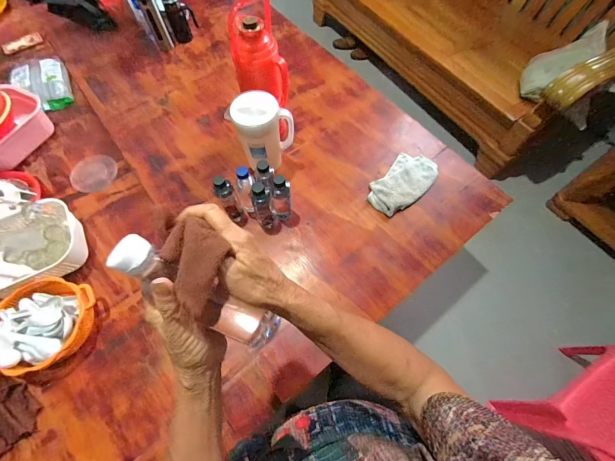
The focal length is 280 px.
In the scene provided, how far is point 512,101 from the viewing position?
129.1 cm

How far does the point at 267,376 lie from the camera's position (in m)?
0.685

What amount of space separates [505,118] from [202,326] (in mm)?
1448

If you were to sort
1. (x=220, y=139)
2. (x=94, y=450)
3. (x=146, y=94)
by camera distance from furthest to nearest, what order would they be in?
(x=146, y=94)
(x=220, y=139)
(x=94, y=450)

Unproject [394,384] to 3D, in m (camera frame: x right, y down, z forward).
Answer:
(0.091, 0.161, 0.298)

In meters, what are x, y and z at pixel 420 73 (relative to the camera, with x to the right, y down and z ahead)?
(0.665, -0.926, 1.674)

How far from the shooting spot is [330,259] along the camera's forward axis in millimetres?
806

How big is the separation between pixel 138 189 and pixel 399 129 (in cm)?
90.7

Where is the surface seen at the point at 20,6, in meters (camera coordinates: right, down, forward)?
(-1.341, -1.045, 1.331)

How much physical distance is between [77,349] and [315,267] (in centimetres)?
62.6

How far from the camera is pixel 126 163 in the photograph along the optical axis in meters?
0.958

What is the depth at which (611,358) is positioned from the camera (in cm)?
99.7

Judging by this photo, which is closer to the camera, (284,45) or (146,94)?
(146,94)

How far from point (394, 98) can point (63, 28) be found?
1772 millimetres

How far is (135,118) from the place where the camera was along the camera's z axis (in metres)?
1.038

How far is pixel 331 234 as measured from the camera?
84.7 cm

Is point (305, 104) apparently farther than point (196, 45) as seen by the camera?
No

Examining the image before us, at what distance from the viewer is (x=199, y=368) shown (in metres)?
0.265

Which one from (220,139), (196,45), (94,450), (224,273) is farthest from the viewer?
(196,45)

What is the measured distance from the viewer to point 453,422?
24.5 cm

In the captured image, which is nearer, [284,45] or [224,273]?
[224,273]

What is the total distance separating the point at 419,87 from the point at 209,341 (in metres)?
1.876

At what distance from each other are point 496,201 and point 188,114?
3.484 feet
